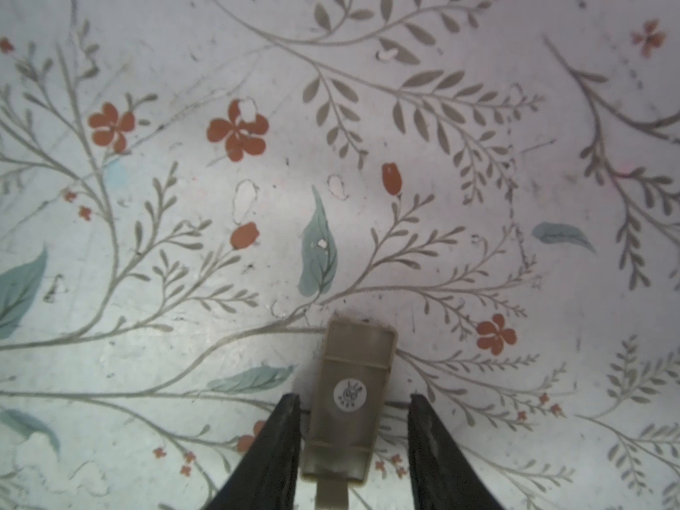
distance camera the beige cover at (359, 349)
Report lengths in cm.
Close to 9.6 centimetres.
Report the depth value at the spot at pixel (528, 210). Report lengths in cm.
Depth: 9.2 centimetres.
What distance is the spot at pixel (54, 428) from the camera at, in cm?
It's roughly 9.8 centimetres from the lens.
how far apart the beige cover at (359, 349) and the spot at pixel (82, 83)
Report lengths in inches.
4.3 inches or so.
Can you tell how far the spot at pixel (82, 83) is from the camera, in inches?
About 3.3 inches from the camera.
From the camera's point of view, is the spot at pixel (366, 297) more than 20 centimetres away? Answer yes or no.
no
